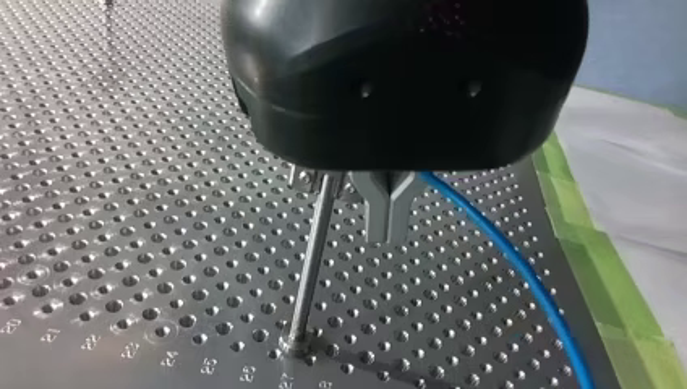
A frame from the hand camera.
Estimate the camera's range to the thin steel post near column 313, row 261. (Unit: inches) 9.2
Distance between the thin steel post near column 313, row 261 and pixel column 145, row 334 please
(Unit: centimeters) 10.1
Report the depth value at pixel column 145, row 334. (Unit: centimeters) 25.8
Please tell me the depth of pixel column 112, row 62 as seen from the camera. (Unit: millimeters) 512
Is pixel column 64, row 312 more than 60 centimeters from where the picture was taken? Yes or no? no
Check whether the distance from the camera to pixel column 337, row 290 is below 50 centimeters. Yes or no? yes
